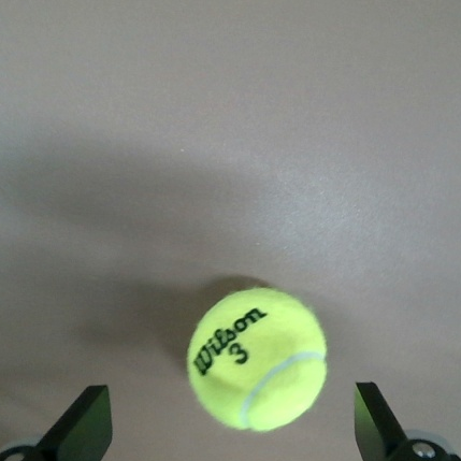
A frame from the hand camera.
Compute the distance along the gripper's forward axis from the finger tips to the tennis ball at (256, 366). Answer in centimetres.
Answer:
1.9 centimetres.
